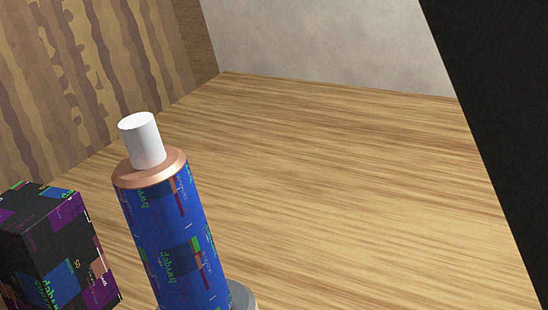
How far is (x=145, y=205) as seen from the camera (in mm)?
525

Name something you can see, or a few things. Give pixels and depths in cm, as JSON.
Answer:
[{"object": "can", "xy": [172, 234], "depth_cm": 53.7}, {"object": "cylinder", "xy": [142, 140], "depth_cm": 52.1}]

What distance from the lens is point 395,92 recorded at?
3.090 feet

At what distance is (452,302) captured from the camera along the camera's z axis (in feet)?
1.97

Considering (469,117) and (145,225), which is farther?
(145,225)

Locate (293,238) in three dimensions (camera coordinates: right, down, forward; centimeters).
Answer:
(1.7, 7.6, 72.2)

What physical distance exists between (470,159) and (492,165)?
51.3 centimetres

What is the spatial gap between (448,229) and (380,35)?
312 millimetres

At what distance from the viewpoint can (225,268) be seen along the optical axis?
0.70 meters

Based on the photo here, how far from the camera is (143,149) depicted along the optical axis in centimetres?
52.4

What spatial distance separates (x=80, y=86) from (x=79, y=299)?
473 mm

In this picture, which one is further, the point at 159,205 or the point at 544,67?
the point at 159,205

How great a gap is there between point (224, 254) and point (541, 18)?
1.711 ft

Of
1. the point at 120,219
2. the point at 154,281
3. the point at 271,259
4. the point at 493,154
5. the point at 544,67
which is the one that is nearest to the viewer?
the point at 544,67

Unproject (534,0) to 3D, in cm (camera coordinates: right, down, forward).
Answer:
(7.7, -4.6, 23.5)

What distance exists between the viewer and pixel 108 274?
0.68 metres

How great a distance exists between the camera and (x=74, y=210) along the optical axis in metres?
0.65

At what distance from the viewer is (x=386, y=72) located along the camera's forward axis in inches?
36.97
